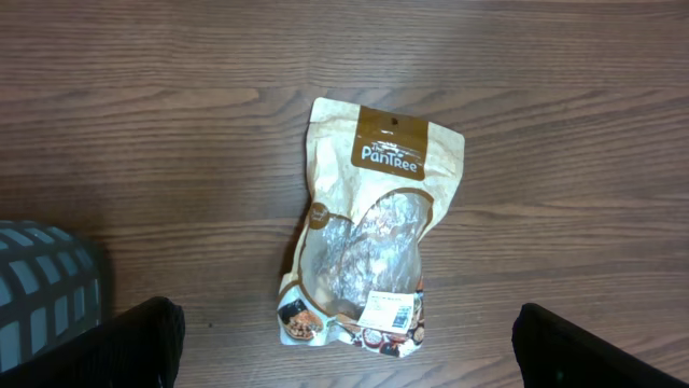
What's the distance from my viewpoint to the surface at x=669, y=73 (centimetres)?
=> 39.5
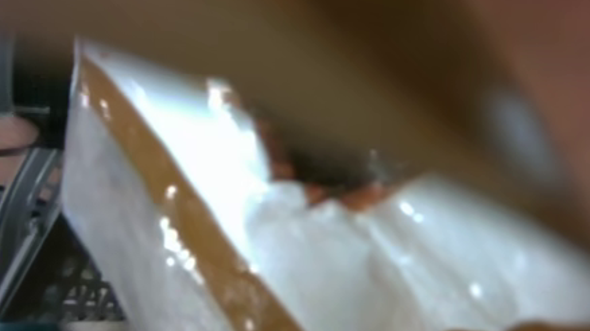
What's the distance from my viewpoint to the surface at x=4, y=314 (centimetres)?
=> 48.2
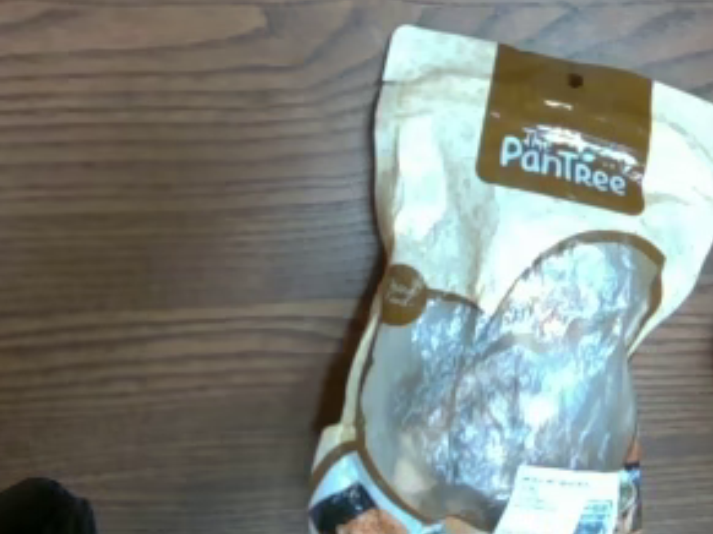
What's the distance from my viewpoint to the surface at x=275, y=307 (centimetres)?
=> 33.9
